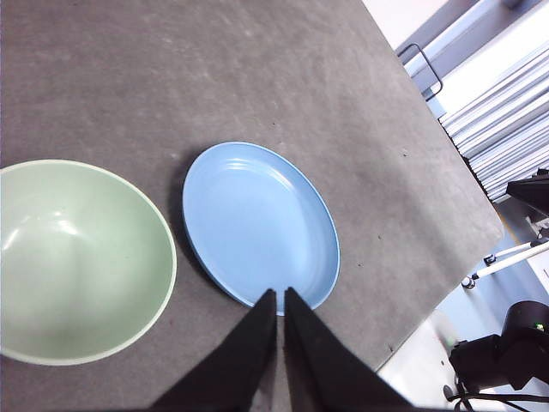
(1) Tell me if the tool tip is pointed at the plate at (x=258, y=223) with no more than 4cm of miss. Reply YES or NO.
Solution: NO
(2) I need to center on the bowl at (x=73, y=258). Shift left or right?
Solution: left
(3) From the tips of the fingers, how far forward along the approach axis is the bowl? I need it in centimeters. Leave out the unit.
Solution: 15.8
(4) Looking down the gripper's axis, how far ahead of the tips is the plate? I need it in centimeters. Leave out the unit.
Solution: 28.7
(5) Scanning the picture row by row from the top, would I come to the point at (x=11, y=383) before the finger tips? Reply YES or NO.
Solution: NO
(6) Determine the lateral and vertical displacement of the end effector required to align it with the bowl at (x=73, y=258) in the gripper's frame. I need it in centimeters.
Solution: 15.8 to the left; 7.0 down
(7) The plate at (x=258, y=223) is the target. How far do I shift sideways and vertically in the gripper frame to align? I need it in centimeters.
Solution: 2.6 to the left; 9.6 down
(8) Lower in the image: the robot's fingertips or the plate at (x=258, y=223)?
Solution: the robot's fingertips
